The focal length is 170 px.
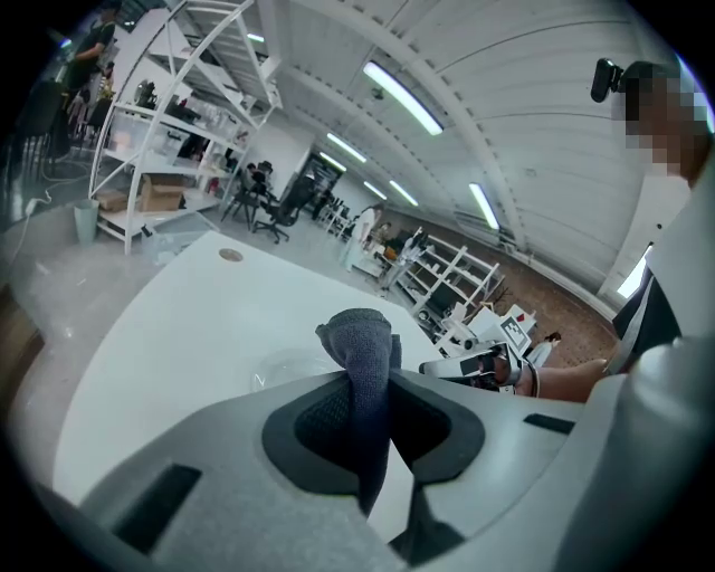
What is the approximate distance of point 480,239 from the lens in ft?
14.135

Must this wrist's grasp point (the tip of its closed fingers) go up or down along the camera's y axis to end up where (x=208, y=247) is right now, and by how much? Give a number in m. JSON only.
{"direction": "up", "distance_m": 0.143}

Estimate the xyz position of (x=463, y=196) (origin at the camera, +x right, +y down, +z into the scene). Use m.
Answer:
(2.537, -2.313, 3.667)

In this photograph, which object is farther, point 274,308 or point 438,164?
point 438,164

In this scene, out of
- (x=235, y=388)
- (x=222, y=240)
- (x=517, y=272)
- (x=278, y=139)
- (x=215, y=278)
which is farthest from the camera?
(x=278, y=139)

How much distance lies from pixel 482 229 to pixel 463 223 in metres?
0.652

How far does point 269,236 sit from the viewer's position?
8.897 ft

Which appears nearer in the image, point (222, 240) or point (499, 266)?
point (222, 240)

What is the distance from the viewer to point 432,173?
3725 mm

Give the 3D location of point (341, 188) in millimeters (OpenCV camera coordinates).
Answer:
(-776, -3418, 5378)

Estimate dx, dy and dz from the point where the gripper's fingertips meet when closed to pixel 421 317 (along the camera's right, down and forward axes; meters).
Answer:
(1.501, 0.767, 4.124)

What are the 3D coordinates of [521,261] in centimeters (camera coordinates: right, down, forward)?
(392.7, -61.1, 330.5)

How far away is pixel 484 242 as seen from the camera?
4.220 metres

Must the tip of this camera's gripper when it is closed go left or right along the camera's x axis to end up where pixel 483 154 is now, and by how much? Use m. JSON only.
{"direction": "right", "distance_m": 1.807}

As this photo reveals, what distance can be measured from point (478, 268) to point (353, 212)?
432.9 cm

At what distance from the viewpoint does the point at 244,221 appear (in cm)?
251.1

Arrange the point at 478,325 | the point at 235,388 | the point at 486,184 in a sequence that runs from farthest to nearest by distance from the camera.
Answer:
the point at 486,184 → the point at 478,325 → the point at 235,388

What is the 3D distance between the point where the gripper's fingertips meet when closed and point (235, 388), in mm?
191

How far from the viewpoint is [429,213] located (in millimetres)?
5330

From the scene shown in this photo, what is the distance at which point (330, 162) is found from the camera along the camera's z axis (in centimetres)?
520.2

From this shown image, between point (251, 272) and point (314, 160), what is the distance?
6800mm

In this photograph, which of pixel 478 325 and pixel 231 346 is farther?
pixel 478 325

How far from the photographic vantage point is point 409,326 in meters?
0.676

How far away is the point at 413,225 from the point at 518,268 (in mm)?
3723

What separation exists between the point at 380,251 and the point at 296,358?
464.5 centimetres

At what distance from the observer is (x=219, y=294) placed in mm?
247

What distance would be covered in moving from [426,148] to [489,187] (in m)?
1.542
